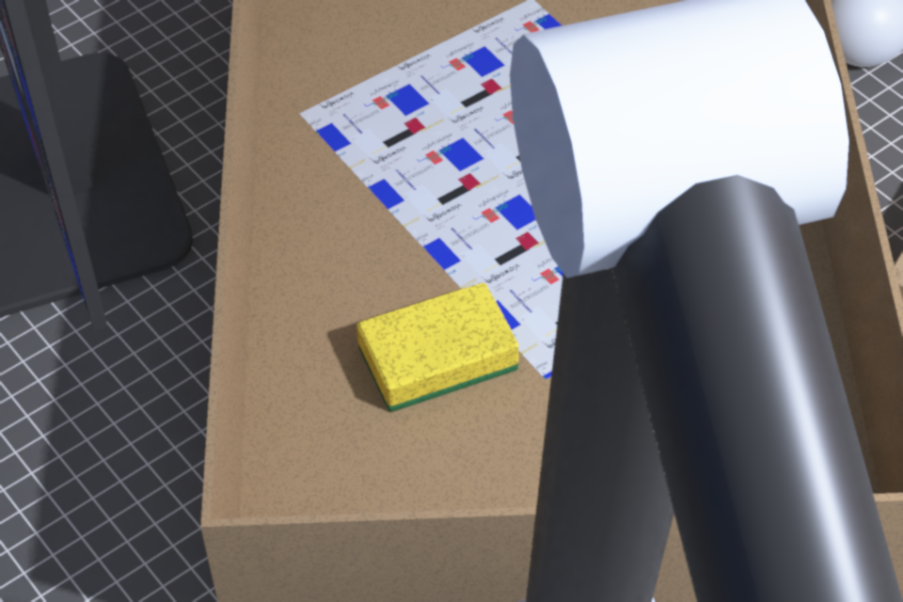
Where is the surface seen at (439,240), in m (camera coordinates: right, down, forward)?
(-0.008, -0.041, 1.276)

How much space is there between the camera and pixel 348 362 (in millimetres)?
1211

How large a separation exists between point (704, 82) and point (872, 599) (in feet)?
0.499

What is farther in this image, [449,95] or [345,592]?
[449,95]

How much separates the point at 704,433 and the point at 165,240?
0.795 m

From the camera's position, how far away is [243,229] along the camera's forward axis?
1.223 m

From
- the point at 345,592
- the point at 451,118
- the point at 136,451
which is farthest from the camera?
the point at 451,118

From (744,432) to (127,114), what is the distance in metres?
0.902

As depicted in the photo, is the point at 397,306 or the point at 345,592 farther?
the point at 397,306

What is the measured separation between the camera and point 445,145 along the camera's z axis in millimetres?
1332

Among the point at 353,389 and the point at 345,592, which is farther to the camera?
the point at 353,389

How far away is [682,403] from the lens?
53.2 cm

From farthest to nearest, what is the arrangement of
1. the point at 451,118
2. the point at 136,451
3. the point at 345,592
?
the point at 451,118
the point at 136,451
the point at 345,592

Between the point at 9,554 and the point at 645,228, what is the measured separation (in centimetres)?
69.4

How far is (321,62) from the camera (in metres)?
1.389

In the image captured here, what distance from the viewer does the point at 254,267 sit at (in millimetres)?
1264

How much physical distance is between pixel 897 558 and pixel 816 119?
563 mm

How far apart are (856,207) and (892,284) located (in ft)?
0.311

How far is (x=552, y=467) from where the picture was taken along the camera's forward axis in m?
0.725

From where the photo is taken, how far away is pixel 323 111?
1356mm

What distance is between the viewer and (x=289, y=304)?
1.243 m

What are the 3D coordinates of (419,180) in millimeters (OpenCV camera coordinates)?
(-23, -85, 1312)

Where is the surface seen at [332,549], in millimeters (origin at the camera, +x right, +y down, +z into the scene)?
(-65, 136, 1018)
